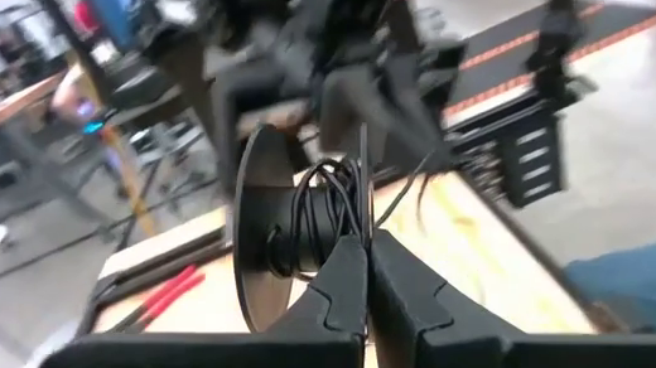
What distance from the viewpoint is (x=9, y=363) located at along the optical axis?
2.133 metres

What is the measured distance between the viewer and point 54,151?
324.3cm

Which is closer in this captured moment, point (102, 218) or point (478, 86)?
point (478, 86)

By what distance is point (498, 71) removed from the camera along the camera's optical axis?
255.3 cm

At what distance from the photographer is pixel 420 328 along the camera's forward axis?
0.062 meters

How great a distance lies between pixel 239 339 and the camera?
3.4 cm

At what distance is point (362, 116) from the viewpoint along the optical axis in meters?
0.239

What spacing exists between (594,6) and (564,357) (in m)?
3.522

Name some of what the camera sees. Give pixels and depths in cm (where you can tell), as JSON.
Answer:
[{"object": "dark round disc", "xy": [259, 245], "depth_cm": 14.3}, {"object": "cord", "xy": [331, 178]}]

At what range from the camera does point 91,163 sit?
10.424 feet

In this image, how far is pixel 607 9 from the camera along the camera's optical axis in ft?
8.762

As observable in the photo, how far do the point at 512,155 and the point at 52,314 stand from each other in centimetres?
264.2

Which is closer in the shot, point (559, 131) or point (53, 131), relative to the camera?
point (559, 131)

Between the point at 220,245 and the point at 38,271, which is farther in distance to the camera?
the point at 38,271

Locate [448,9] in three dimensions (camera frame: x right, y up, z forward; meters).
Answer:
(1.170, 1.697, 3.935)

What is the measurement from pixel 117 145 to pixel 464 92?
6.635ft

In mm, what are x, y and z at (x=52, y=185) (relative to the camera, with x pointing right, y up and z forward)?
(-1762, -12, 2601)

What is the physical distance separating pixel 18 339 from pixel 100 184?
5.293 feet
